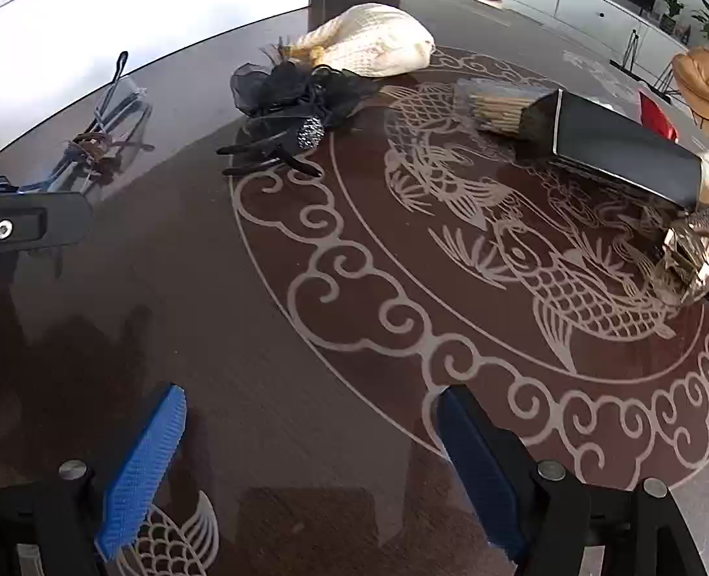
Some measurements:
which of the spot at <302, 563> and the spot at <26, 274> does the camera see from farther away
The spot at <26, 274>.
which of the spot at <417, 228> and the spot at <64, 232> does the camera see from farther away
The spot at <417, 228>.
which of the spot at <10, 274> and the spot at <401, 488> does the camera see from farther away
The spot at <10, 274>.
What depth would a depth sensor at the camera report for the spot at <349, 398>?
About 12.5cm.
